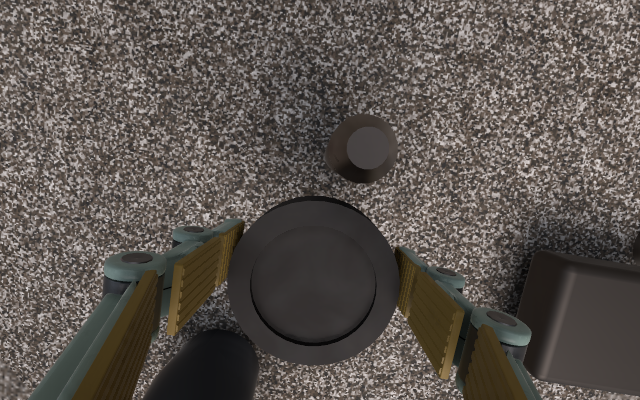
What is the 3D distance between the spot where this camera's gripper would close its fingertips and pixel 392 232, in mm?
162

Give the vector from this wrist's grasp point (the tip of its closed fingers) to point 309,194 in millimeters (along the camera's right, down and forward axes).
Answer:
(-9, -48, 133)

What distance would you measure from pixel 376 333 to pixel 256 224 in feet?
0.344

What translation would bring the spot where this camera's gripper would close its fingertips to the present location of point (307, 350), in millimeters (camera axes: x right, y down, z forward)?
(-6, 56, -3)

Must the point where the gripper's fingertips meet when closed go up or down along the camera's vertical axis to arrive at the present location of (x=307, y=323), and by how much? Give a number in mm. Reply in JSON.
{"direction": "down", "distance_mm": 39}

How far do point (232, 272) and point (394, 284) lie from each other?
0.103 meters

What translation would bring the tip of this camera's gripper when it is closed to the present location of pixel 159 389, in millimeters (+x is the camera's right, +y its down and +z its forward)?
(-139, 124, 65)

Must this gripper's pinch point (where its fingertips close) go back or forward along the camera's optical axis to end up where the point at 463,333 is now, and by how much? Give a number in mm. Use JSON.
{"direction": "back", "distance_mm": 63}

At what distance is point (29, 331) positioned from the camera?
1.148 ft

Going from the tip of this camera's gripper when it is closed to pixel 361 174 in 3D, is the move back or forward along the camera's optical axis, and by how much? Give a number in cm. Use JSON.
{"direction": "back", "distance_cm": 4.6}

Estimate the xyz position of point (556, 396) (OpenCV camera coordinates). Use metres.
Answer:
(0.287, 0.239, 0.361)

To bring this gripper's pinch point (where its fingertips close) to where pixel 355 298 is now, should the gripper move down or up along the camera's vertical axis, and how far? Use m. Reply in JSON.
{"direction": "down", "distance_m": 0.022}

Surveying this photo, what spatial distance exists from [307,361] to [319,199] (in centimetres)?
10.7

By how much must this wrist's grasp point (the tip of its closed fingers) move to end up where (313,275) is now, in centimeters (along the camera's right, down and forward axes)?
(-0.2, 0.6, -0.5)

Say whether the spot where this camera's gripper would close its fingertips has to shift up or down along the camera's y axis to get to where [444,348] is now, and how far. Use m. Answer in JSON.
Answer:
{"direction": "down", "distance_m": 0.021}

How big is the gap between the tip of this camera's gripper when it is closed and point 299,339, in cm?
5.1

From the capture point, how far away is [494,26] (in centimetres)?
30.6

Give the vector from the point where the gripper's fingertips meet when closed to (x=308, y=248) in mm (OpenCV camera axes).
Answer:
(-5, -12, -8)

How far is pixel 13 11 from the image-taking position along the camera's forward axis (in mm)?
304

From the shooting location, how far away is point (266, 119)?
0.318 metres
